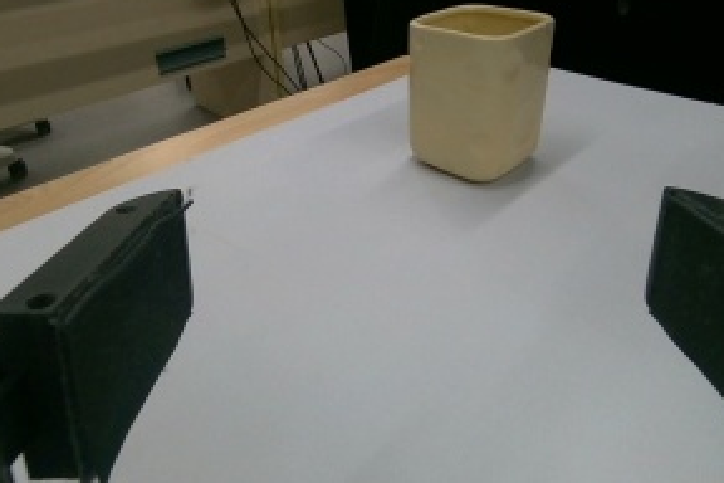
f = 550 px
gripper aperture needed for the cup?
99 mm
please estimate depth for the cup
361 mm
